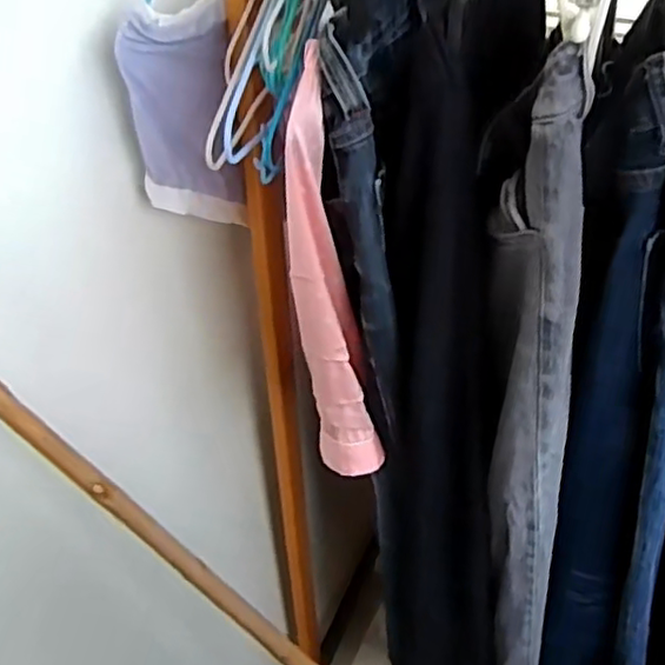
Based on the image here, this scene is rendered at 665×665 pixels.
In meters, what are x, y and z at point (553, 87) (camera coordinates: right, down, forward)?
(0.135, -0.149, 0.434)

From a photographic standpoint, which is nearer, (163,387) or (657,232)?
(657,232)

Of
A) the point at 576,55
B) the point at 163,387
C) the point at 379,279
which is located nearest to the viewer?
the point at 576,55

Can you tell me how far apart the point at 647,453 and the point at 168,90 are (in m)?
0.49

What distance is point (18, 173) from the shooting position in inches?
22.41

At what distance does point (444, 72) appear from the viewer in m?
0.46

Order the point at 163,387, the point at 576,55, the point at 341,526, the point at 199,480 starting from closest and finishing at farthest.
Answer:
the point at 576,55 < the point at 163,387 < the point at 199,480 < the point at 341,526

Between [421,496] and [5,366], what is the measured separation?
1.310ft

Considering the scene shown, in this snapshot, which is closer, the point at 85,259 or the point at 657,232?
the point at 657,232

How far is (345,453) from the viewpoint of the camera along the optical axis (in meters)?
0.67

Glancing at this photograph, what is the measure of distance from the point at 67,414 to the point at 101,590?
0.20 metres

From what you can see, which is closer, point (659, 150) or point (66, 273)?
point (659, 150)

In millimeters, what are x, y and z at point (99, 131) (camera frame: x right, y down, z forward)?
(-192, -167, 614)

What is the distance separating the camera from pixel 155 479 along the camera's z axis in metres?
0.78

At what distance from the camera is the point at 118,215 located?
650 mm

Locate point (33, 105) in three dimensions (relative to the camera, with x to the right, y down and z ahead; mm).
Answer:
(-226, -172, 565)

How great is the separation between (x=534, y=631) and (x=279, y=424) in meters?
0.39

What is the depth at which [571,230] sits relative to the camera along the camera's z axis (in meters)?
0.48

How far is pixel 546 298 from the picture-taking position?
0.52 metres

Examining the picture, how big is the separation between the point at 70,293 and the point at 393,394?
298mm

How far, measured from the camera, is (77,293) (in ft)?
2.10

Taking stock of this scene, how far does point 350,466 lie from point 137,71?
387 millimetres

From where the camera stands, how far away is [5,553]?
595mm
